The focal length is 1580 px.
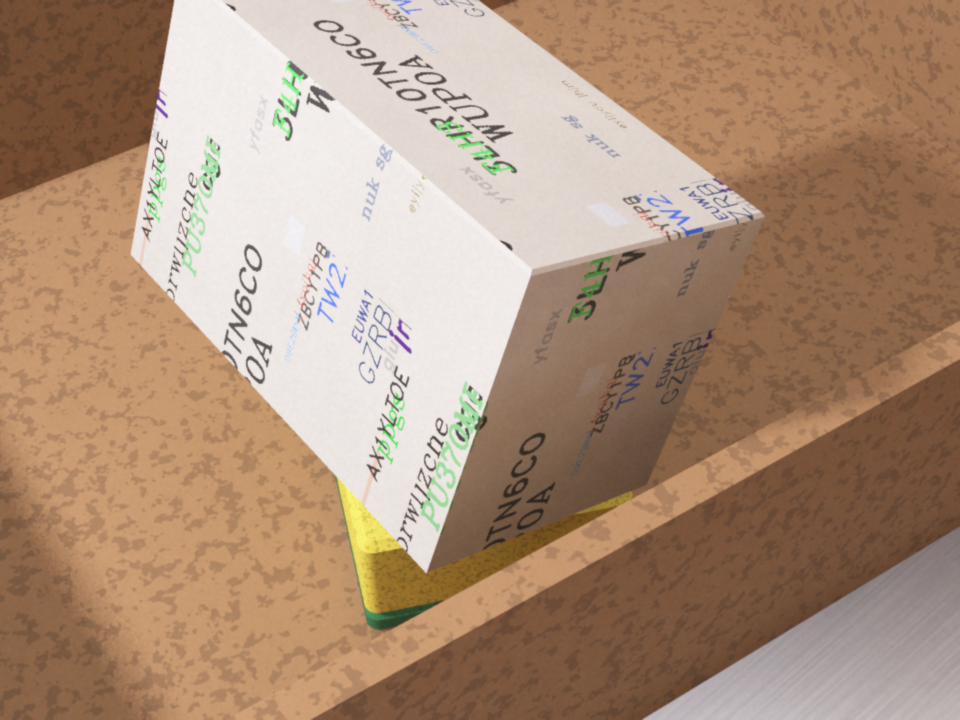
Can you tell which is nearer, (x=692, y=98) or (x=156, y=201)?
(x=156, y=201)

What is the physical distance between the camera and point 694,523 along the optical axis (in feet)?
1.04

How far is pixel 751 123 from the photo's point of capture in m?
0.51

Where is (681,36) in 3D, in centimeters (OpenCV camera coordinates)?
(6.9, -11.1, 54.0)

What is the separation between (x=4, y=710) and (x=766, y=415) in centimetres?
20.6

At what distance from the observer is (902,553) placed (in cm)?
39.0

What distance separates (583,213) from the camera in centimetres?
30.1

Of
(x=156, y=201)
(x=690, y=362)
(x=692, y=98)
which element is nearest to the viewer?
(x=690, y=362)

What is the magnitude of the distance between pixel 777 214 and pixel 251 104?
201mm

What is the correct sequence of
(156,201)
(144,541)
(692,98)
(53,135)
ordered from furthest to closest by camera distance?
(692,98), (53,135), (144,541), (156,201)

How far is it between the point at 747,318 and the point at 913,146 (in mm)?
97

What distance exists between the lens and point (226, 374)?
435 mm

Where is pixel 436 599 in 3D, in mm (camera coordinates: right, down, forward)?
(-10, 57, 372)

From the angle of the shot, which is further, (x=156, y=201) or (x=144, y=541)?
(x=144, y=541)

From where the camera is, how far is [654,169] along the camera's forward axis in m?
0.33

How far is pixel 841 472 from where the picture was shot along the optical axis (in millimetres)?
340

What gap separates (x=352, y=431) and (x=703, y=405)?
12.9cm

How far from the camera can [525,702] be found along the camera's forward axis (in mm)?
324

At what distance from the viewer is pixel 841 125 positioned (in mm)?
506

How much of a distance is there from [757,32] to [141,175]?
21.4 cm

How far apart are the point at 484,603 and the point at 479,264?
0.06 m

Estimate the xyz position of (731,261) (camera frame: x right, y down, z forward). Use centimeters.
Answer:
(5.2, -2.0, 32.5)
